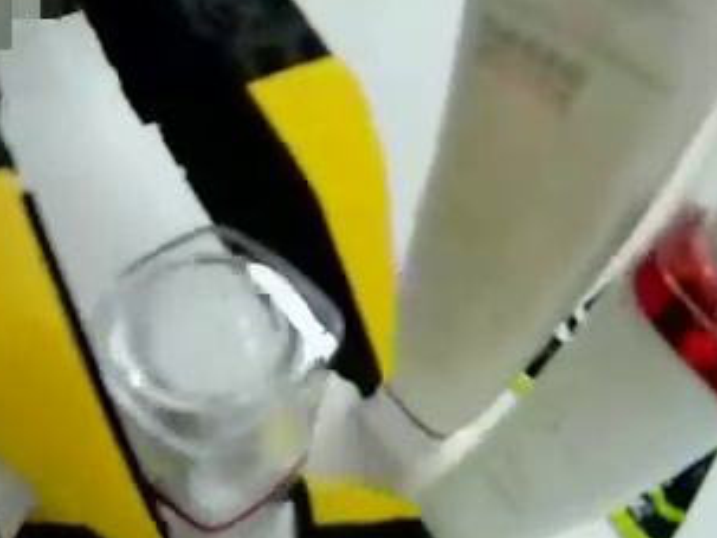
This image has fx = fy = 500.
Estimate how far from the lens pixel (595, 347) is. Measure in centimeters. Number only.
8.6
Find the depth of pixel (330, 437). Measure in centimeters. Number only.
17.3
From the camera, how far is pixel (450, 148)? Measure in centimeters. Number only.
10.2
Taking depth into account, what's the distance between pixel (483, 498) and pixel (330, 437)? Measure in centimeters. Number only.
6.5
What's the depth to pixel (554, 8)? Measure in centimeters. Number only.
7.2
How far is pixel (483, 498) from me, looking through this camera? Measure in centimeters. Number only.
12.7
Tell me the distance from the viewpoint to pixel (559, 5). Measure in centimeters. Number only.
7.1
